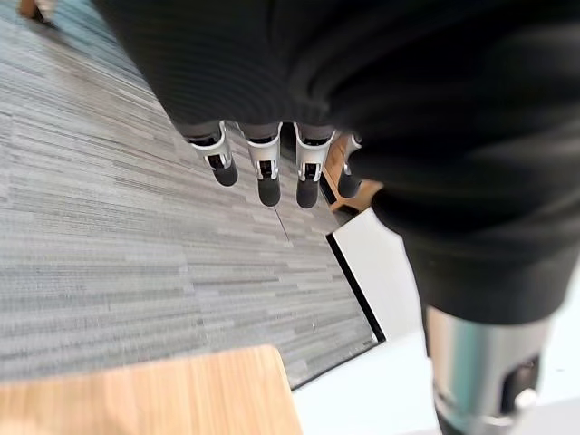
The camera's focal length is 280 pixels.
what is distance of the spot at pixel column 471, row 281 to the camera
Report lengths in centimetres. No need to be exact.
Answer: 6 centimetres
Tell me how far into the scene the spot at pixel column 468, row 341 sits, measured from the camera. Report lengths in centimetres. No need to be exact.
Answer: 6 centimetres
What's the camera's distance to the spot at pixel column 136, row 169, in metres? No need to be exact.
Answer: 1.04 metres
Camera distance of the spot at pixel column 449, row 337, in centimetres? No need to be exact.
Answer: 7 centimetres
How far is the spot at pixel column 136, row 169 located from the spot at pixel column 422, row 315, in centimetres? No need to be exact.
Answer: 117 centimetres
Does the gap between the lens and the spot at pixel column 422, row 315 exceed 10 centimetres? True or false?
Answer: False
